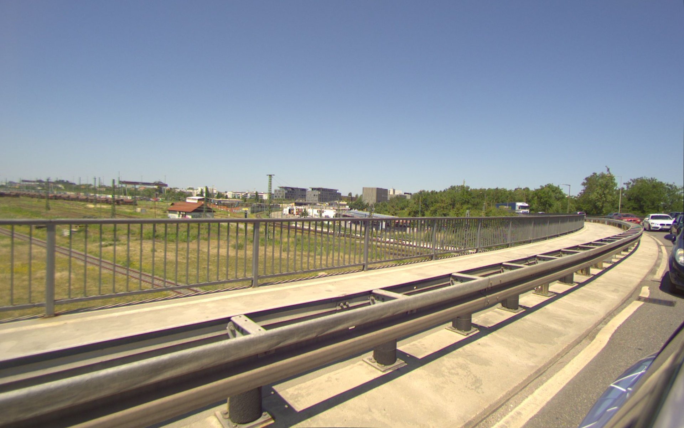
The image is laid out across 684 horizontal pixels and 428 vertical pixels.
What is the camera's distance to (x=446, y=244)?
8.77 m

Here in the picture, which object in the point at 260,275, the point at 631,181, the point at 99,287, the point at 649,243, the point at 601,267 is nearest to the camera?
the point at 601,267

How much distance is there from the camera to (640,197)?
7272 centimetres

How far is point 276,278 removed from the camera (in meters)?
41.6

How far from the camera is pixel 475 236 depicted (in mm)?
9763

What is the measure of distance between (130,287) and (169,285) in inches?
154

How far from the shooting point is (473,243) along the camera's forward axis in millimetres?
9672

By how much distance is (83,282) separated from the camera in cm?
3650

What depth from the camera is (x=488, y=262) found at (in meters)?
8.20

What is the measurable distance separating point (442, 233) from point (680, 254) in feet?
14.1

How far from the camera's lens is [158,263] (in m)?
48.4

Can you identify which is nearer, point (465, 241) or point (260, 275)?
point (465, 241)

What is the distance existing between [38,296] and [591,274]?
39940mm

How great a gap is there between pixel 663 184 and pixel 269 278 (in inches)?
3039

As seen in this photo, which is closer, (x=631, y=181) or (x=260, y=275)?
(x=260, y=275)

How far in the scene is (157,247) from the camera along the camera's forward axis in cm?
6234

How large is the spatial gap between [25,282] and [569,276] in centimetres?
4629

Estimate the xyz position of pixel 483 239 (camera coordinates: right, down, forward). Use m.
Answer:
(4.19, 0.81, 10.11)

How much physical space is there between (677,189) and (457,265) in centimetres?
8528

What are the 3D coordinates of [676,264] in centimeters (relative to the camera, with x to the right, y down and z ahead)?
(619, 96, 645)

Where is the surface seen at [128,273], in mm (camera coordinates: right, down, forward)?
(-25574, 7515, 43272)

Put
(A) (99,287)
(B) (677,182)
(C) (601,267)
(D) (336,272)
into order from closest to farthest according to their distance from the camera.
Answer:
(C) (601,267) < (A) (99,287) < (D) (336,272) < (B) (677,182)

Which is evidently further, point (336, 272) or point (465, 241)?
point (336, 272)
